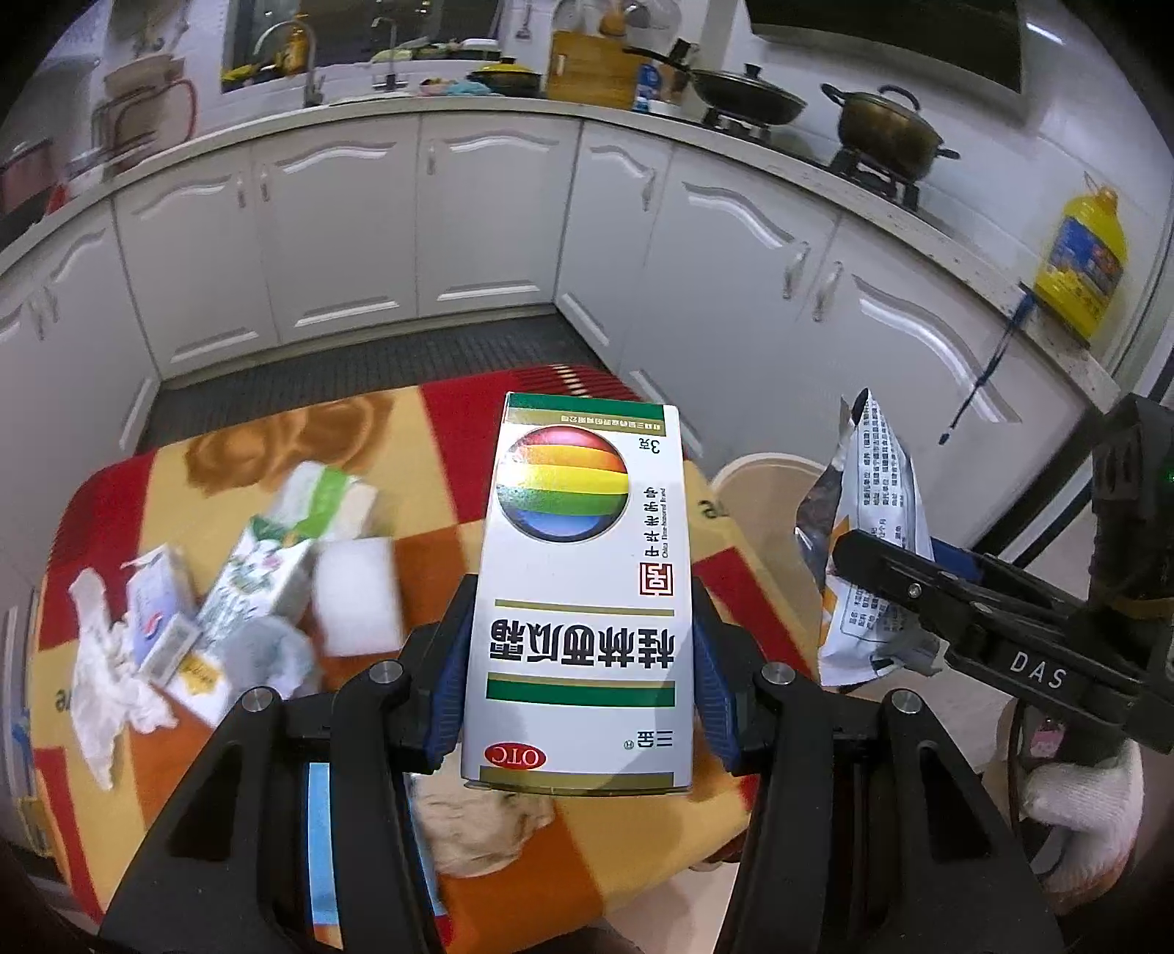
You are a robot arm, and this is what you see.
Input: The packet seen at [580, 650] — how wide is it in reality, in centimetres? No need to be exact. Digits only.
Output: 5
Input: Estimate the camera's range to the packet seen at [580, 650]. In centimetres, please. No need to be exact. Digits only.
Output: 9
